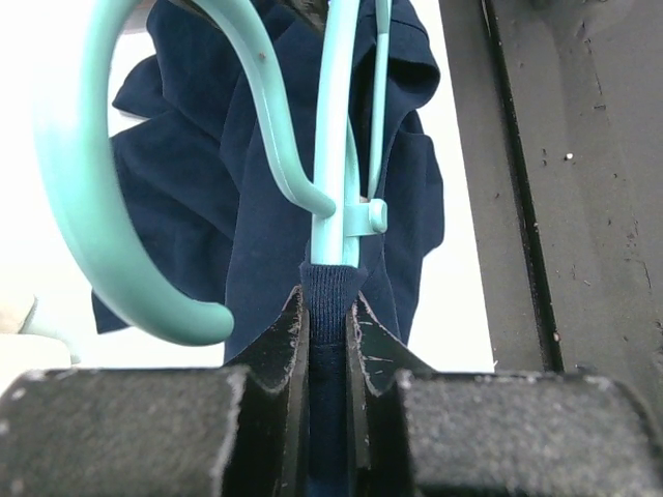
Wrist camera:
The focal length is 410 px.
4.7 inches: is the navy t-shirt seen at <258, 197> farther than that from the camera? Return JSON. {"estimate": true}
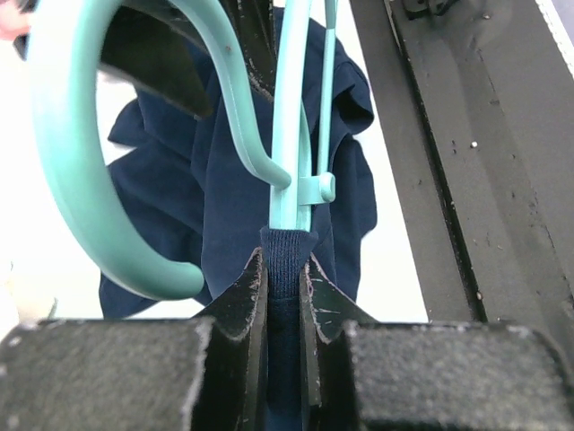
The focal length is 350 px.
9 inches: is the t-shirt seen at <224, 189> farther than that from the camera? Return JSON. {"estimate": true}
